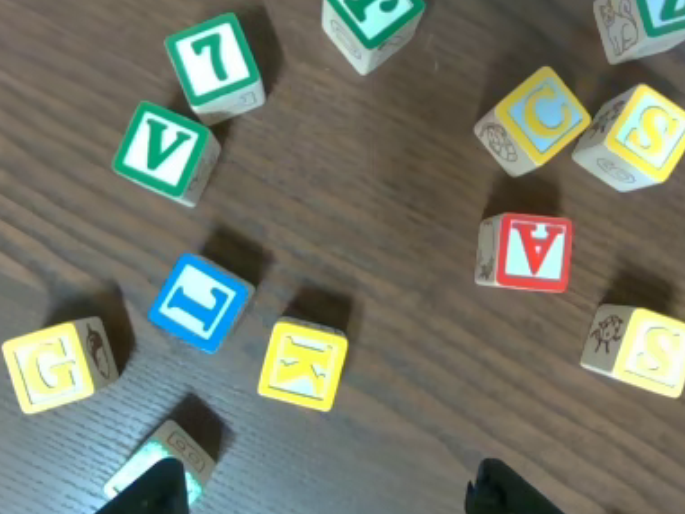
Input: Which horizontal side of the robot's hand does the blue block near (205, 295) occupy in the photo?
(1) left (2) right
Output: 1
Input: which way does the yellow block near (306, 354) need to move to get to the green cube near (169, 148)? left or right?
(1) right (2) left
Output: 2
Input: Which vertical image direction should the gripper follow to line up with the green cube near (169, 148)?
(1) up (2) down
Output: 1
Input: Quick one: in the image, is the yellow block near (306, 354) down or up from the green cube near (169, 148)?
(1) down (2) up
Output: 1
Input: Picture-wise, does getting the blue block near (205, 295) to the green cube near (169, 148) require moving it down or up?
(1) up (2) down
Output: 1
